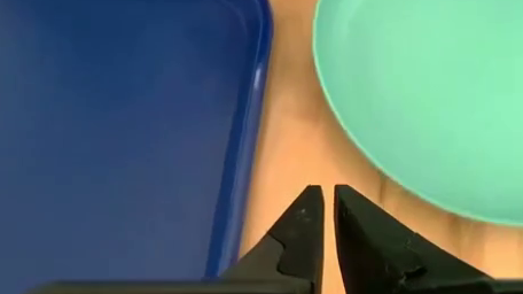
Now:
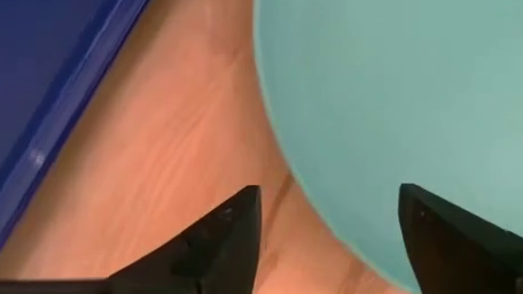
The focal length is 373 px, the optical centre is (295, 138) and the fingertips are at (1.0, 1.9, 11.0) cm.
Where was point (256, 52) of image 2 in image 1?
[330, 104]
